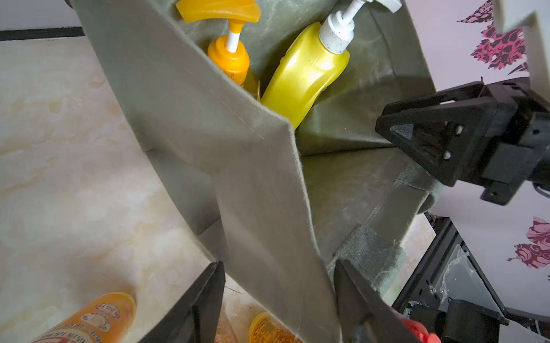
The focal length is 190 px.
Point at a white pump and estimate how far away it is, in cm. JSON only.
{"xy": [337, 29], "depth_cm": 20.0}
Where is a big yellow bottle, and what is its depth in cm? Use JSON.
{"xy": [314, 62], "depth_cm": 22.6}
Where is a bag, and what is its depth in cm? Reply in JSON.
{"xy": [197, 100], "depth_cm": 9.1}
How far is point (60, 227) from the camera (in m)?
0.25
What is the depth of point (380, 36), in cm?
20.7
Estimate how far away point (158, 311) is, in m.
0.26
